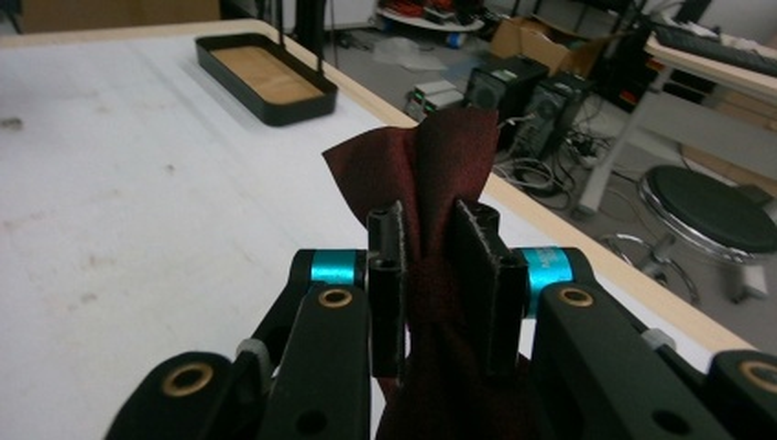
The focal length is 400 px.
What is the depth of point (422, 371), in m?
0.09
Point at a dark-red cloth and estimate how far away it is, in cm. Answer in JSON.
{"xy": [422, 165], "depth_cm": 12.7}
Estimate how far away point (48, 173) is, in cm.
33.1
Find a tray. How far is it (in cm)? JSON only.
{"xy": [284, 90], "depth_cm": 48.9}
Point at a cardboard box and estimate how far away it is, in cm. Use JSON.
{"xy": [526, 37], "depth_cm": 234.8}
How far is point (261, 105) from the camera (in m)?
0.43
